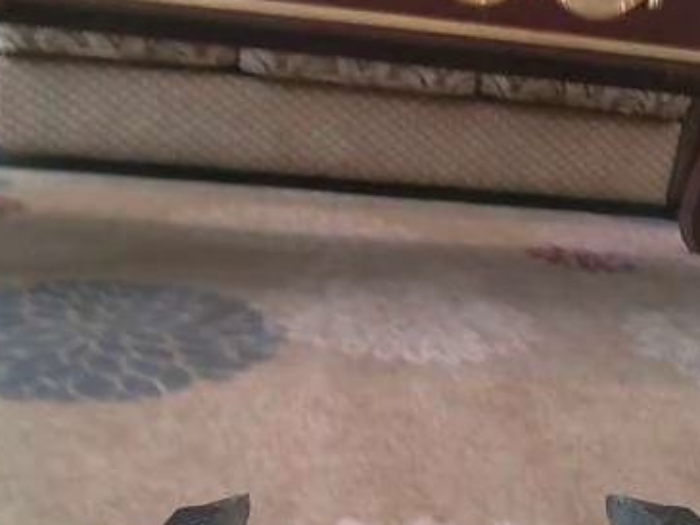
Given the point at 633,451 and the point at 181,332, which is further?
the point at 181,332

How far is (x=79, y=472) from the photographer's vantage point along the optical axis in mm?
491

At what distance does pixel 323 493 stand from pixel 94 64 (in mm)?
1479

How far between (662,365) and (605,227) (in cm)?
100.1

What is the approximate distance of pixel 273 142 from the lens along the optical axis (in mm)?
1807

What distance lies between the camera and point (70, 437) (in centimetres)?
53.6

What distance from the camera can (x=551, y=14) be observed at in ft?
2.249

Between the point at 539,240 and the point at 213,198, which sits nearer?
the point at 539,240

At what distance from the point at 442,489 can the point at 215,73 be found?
1425mm

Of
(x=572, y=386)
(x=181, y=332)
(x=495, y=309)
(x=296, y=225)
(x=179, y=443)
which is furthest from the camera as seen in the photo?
(x=296, y=225)

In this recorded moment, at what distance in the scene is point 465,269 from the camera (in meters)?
1.169

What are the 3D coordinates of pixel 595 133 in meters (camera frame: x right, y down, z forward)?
(0.604, -0.317, 1.855)

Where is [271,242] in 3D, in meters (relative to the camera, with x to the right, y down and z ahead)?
(-0.127, -0.031, 1.251)

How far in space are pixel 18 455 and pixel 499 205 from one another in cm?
158.6

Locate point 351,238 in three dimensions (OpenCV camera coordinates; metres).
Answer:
(0.004, -0.041, 1.346)

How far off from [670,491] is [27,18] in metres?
0.746

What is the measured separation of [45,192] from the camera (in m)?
1.541

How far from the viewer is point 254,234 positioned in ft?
4.302

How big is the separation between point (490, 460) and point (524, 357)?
253mm

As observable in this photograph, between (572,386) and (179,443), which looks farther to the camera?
(572,386)

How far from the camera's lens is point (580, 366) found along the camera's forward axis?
765mm

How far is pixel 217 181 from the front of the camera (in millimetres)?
1890

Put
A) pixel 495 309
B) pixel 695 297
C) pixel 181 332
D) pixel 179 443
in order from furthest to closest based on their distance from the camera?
pixel 695 297
pixel 495 309
pixel 181 332
pixel 179 443
